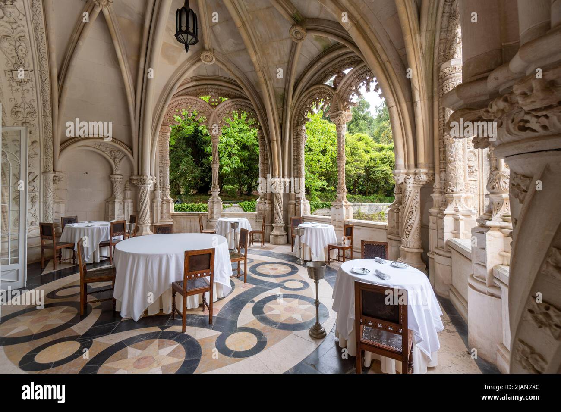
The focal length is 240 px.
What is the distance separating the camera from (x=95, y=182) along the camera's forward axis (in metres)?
7.30

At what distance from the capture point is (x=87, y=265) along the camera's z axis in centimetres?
534

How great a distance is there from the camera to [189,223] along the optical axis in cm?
927

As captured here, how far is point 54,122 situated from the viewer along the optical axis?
20.1 feet

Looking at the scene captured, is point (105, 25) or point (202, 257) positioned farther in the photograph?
point (105, 25)

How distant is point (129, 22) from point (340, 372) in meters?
8.81

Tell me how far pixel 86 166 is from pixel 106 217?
162 centimetres

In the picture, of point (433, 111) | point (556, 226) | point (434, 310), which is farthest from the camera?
point (433, 111)

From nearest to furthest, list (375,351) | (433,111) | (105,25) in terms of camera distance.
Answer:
1. (375,351)
2. (433,111)
3. (105,25)

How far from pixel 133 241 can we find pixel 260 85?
5.93 meters

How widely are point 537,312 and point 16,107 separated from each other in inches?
324

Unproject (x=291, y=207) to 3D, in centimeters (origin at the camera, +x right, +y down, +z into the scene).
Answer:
(36, 6, 798)

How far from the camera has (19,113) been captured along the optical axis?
5.20m

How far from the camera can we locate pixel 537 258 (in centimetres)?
92

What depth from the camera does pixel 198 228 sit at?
9.25 m

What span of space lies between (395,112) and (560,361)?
425 cm

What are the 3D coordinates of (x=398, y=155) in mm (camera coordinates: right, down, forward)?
(2139, -911, 4379)

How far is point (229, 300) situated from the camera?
11.9ft

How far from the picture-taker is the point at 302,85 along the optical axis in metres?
7.34

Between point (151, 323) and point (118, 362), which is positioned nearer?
point (118, 362)

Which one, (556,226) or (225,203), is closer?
(556,226)

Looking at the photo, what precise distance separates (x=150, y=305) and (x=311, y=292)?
7.65ft

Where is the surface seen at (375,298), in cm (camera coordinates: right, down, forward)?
(71, 70, 181)
